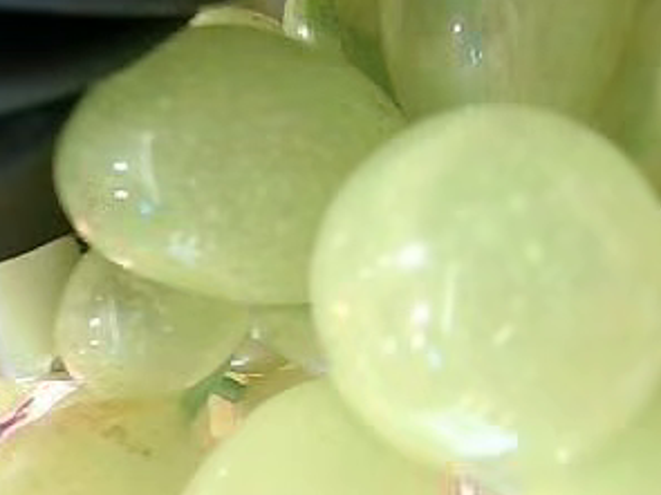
**Question:** What's the depth to point (191, 23)? [inches]
**Answer:** 2.7 inches.

**Question:** what is distance of point (166, 473) to the camera
[inches]
**Answer:** 3.2 inches.

**Question:** distance from camera to point (559, 21)? [inches]
**Answer:** 2.5 inches.

**Question:** the depth at point (48, 142)? [inches]
**Answer:** 2.6 inches.

**Question:** From this vantage point, how far off is point (258, 209)? [inches]
**Answer:** 2.6 inches.

**Question:** Camera distance of point (155, 290)? [inches]
**Answer:** 3.0 inches.

**Question:** Camera-to-point (202, 352) range? [inches]
**Answer:** 3.2 inches.

**Question:** Q: distance between point (166, 473) and point (258, 209)? [inches]
**Answer:** 1.4 inches.

